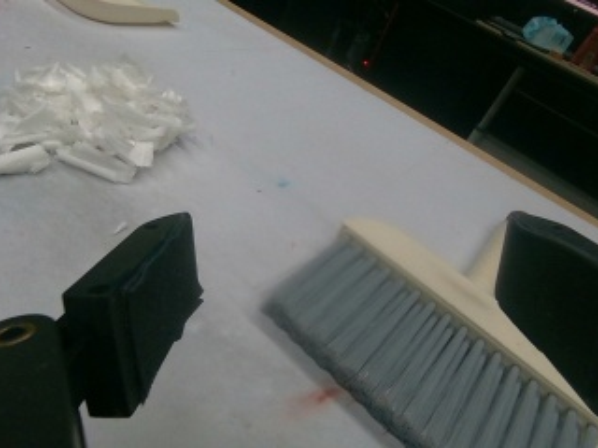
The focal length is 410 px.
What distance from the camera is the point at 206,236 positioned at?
0.22 metres

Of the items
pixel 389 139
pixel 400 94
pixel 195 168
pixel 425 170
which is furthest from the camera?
pixel 400 94

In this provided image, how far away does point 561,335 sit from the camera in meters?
0.08

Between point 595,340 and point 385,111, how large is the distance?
0.43m

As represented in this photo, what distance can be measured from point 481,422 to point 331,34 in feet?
6.07

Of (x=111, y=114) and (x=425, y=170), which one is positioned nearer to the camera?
(x=111, y=114)

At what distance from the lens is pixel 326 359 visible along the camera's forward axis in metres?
0.17

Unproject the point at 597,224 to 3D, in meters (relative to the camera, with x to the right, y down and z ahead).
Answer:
(0.358, 0.001, 0.471)

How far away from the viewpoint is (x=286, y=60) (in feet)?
1.59

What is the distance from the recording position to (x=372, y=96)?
0.49 m

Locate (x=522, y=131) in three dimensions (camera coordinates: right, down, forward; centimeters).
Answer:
(88.1, -36.5, 156.0)

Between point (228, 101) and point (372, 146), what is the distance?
0.14 metres

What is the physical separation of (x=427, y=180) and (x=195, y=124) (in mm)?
204

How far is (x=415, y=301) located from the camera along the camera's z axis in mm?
207

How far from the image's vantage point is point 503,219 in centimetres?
35.7

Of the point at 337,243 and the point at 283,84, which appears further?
the point at 283,84

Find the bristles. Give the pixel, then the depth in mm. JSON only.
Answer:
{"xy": [425, 348], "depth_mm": 187}

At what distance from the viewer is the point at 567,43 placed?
3.797 feet
